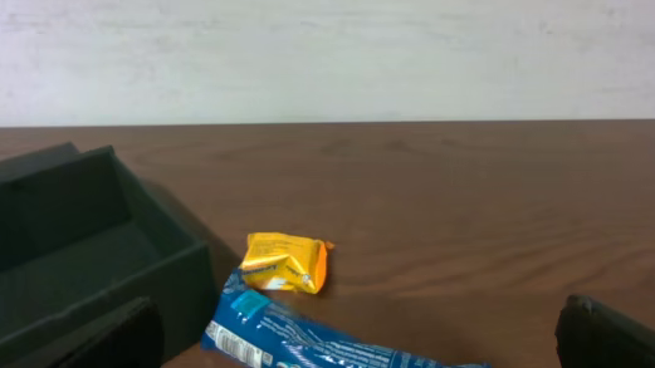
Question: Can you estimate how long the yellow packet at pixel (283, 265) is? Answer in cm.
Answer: around 6.2cm

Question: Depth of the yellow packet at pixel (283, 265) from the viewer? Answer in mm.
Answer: The camera is 308mm from the yellow packet at pixel (283, 265).

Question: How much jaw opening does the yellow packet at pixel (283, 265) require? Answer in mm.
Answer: I'd say 43mm.

